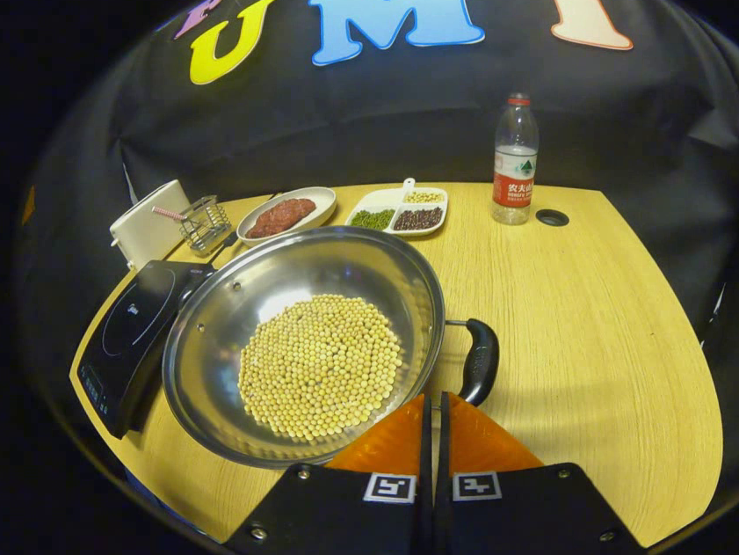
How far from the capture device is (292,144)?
0.600 m

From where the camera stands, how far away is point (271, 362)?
0.261 m

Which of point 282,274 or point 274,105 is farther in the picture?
point 274,105

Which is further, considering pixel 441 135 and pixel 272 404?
pixel 441 135

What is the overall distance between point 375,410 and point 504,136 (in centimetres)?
40.1

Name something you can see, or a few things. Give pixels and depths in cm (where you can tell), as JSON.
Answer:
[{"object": "wire basket", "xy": [205, 222]}, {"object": "divided dish", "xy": [402, 214], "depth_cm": 45.6}, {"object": "toaster", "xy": [148, 230]}, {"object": "wooden table", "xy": [598, 354], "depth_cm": 19.0}, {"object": "bottle", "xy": [514, 163], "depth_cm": 32.4}]

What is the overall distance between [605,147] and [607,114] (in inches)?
3.19

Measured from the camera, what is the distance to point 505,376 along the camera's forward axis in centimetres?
21.0

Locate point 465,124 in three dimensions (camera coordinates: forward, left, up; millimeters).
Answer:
(454, -167, 341)

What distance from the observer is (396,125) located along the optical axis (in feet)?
1.648

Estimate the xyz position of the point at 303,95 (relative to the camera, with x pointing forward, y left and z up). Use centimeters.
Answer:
(50.2, 17.8, 45.4)

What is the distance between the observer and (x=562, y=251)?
31.2cm

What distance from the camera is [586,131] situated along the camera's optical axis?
0.349 meters

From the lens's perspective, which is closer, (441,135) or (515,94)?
(515,94)

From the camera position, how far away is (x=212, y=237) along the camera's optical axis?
522 mm

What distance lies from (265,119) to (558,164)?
67.8 centimetres

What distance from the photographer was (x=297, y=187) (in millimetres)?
681

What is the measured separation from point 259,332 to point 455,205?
0.387m
